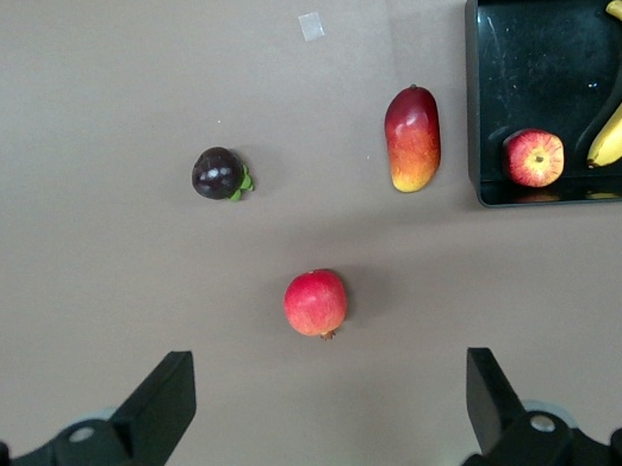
From the wrist camera view, how far is the pomegranate at column 315, row 304 from the fingertips? (Unit: cm) Reply in plain English. Answer: Looks like 39.0 centimetres.
Relative to my fingertips, how far to the side is the apple at column 534, row 159? (Unit: cm) Reply in plain English. Answer: Approximately 20.0 centimetres right.
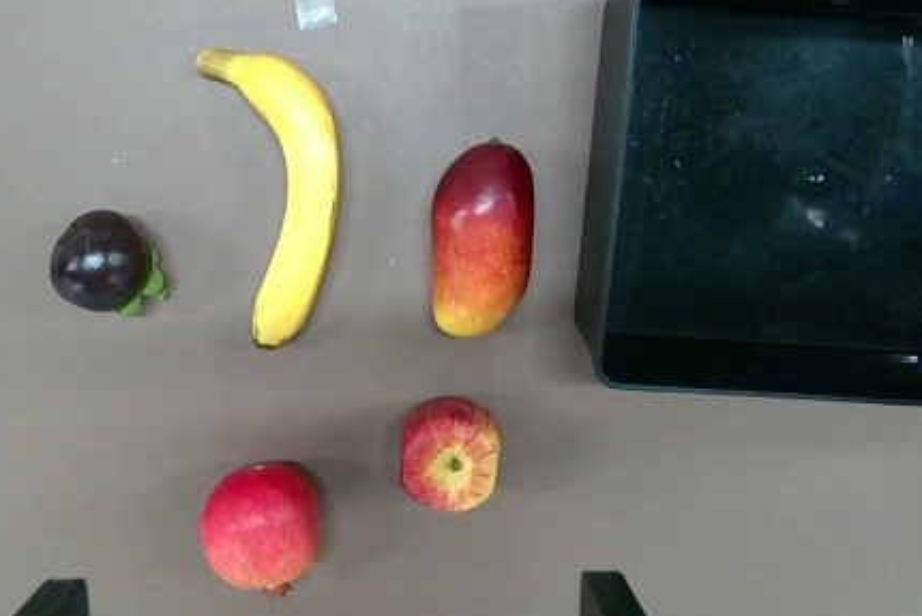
From the wrist camera view, how far is the apple at column 451, row 441 from the fingertips? (Unit: cm) Reply in plain English. Answer: Looks like 35.1 centimetres.
Relative to my fingertips, how far to the side is the banana at column 279, row 89? (Unit: cm) Reply in plain English. Answer: Approximately 5.8 centimetres left.
